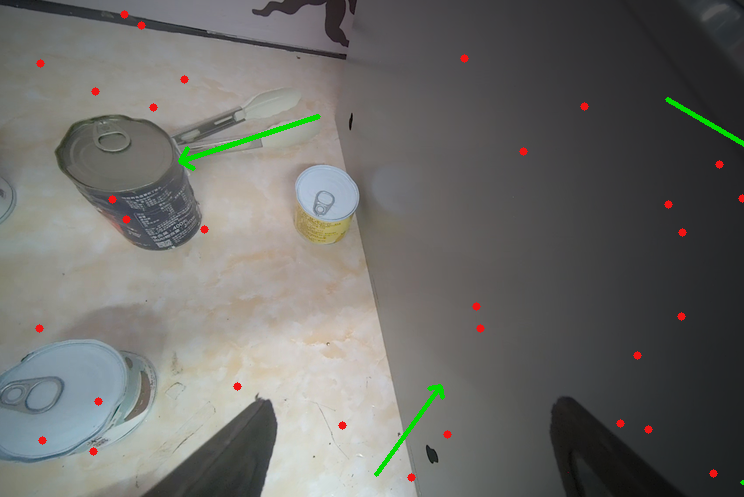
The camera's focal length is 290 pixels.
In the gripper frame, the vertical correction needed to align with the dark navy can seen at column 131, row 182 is 26 mm up.
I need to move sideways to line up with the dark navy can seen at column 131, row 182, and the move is 225 mm to the left.
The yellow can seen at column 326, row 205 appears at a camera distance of 346 mm.
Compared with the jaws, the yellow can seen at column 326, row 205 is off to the left.
